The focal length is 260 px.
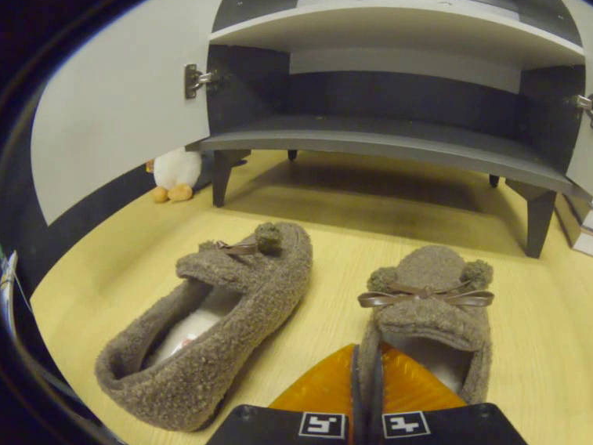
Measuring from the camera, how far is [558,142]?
153mm

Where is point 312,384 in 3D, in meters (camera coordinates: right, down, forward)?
(0.002, 0.081, 0.091)

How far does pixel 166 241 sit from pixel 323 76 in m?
0.462

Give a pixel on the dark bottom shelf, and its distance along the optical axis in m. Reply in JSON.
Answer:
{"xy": [393, 145], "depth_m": 0.211}

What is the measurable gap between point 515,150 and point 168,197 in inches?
23.99

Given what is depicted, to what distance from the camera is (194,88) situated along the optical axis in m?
0.275

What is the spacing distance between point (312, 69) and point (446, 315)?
22.13 inches

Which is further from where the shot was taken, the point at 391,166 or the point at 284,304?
the point at 391,166

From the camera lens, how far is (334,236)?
0.983 feet

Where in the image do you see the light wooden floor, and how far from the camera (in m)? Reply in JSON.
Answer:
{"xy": [565, 333], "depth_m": 0.106}

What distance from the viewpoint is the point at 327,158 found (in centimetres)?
56.1

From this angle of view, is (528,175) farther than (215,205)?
No

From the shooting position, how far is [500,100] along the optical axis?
30.4 cm

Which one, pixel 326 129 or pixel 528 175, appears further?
pixel 326 129

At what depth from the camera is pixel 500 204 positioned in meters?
0.320

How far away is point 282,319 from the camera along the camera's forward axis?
0.175 meters

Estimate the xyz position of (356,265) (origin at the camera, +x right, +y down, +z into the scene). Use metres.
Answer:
(0.062, 0.051, 0.250)

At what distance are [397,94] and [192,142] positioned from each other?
15.03 inches

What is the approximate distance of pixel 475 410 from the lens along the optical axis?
0.140 ft
